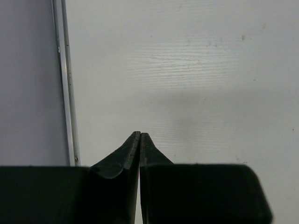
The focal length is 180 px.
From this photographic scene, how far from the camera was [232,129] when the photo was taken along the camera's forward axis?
0.924 ft

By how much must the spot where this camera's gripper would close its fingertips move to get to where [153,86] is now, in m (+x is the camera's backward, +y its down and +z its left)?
(-0.146, -0.063, -0.016)

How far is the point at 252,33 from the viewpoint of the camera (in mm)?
255

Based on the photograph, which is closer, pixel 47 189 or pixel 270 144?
pixel 47 189

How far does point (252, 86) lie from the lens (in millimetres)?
266

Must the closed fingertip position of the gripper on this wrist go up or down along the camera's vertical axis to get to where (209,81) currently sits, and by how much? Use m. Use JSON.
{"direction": "up", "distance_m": 0.067}

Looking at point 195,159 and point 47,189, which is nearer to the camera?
point 47,189

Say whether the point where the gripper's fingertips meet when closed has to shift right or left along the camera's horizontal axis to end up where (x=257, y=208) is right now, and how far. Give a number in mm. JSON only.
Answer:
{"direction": "right", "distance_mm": 24}

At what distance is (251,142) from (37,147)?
1.160 ft

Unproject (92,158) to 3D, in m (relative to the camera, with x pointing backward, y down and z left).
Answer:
(-0.340, 0.082, 0.103)

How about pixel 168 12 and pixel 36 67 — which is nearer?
pixel 168 12

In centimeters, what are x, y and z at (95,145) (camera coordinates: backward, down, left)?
(-33.4, 5.7, 9.5)

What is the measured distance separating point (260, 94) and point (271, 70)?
0.04 meters

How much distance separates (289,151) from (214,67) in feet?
0.55

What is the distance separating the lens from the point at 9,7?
263 millimetres

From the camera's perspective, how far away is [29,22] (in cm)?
28.8

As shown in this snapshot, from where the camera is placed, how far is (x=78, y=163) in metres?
0.36

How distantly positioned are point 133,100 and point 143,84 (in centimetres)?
3.3

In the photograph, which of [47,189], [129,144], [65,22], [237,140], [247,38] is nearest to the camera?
[47,189]

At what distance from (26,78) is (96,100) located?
4.47 inches

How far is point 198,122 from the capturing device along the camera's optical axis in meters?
0.29

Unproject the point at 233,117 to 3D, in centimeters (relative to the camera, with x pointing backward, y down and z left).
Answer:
(-27.9, 0.4, -13.2)

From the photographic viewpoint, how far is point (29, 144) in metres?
0.30

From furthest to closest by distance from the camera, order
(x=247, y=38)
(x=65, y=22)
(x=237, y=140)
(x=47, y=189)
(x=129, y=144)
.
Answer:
(x=65, y=22) > (x=237, y=140) > (x=247, y=38) > (x=129, y=144) > (x=47, y=189)

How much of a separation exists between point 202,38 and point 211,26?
0.83 inches

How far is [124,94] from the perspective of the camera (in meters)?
0.31

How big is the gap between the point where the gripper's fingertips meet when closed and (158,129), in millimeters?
158
